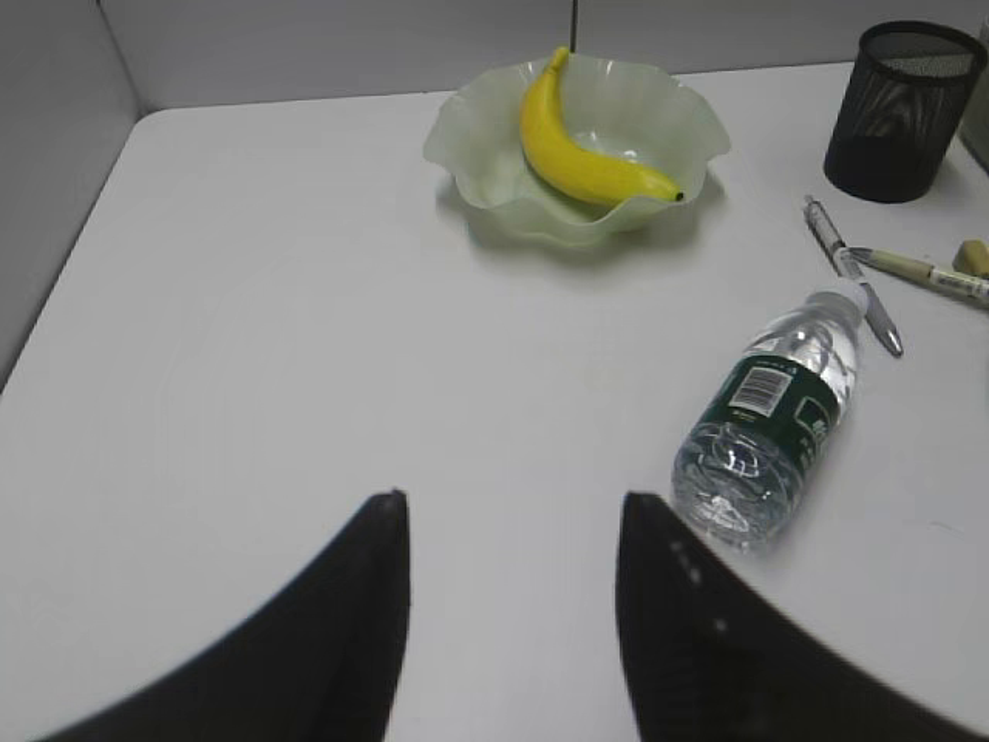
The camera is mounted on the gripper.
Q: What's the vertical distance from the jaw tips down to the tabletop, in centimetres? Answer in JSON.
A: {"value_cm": 23.7}
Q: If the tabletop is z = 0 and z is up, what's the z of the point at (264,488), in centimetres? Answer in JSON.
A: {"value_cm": 0.0}
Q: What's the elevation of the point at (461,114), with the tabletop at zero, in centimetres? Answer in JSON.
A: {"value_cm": 4.3}
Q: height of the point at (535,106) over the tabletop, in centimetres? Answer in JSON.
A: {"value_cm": 4.0}
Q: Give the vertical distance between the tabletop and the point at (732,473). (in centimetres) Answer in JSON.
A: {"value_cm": 4.6}
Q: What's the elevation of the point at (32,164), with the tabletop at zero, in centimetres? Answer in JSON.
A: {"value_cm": 6.1}
